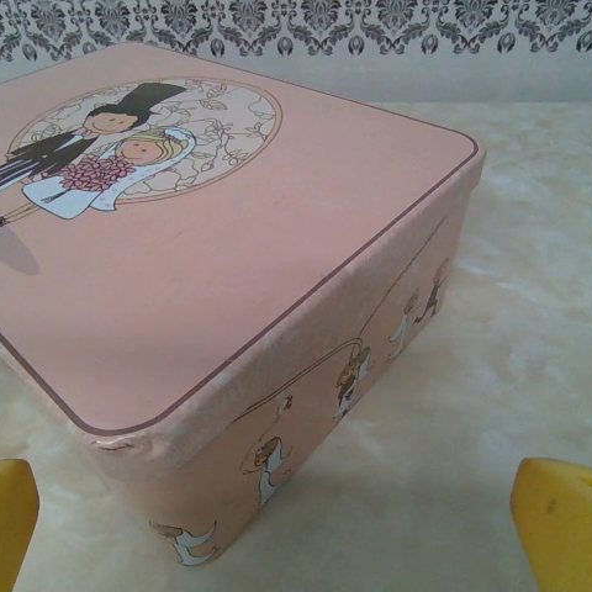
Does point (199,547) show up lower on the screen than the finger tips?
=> yep
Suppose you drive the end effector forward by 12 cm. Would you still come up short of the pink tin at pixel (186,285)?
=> nope
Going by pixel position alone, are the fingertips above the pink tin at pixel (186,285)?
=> nope
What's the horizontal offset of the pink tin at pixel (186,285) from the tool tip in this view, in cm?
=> 2.5 left
